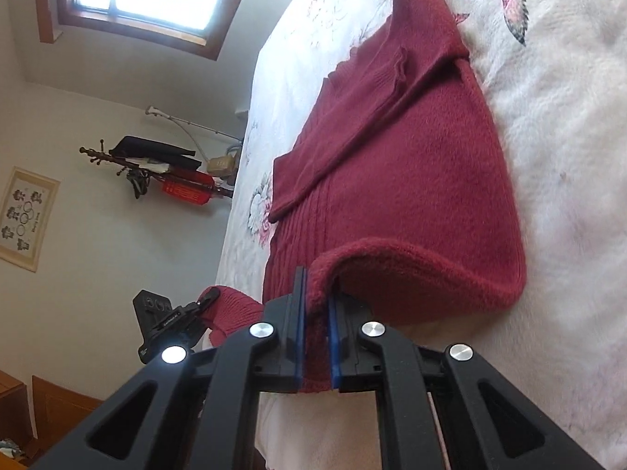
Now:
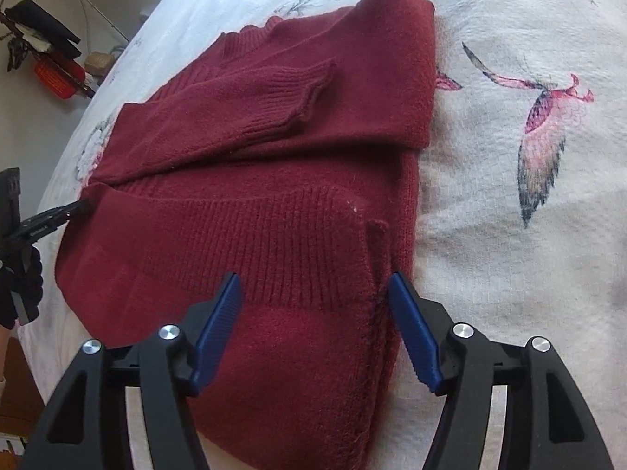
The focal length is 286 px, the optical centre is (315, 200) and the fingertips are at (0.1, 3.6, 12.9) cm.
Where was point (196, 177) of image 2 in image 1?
[356, 155]
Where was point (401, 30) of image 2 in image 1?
[421, 6]
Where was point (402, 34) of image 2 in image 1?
[423, 7]
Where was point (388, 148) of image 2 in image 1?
[448, 63]
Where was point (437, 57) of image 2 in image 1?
[450, 8]
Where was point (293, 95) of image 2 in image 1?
[390, 77]
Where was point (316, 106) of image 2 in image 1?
[405, 73]
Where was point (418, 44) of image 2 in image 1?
[433, 7]
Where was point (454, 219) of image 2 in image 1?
[494, 70]
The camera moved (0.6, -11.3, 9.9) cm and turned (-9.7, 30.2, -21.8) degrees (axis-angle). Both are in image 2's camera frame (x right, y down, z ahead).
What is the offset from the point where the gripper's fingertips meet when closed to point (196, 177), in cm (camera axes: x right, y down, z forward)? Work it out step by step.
Same point in image 1: (356, 155)
Lens distortion: small
With the camera's turn undone = (356, 155) rotated by (9.7, -30.2, 21.8) degrees = (227, 90)
Disparity in y = 90 - 177 = -87 px
Pixels from centre = 90 - 200 = -110 px
Depth = (focal length * move down - pixels from centre * move ahead) / disparity = (286 * (-11.3) - (-110) * 9.9) / (-87) = (-3231.8 - (-1089)) / (-87) = -2142.8 / (-87) = 24.6 cm
Right of the camera ~ -11.0 cm
Down from the camera ~ -2.1 cm
From the fingertips = (right, down, depth) - fingertips = (-11.0, -2.1, 24.6) - (0.1, 3.6, 12.9) = (-11.1, -5.7, 11.7) cm
Would closing now pinch that exact spot? no
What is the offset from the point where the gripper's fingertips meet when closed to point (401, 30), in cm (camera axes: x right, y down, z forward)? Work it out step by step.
Same point in image 1: (421, 6)
Lens distortion: too large to triangulate
Estimated depth ~ 18.0 cm
Right of the camera ~ 6.5 cm
Down from the camera ~ -12.8 cm
From the fingertips = (right, down, depth) - fingertips = (6.5, -12.8, 18.0) - (0.1, 3.6, 12.9) = (6.4, -16.4, 5.1) cm
Would closing now pinch that exact spot? no
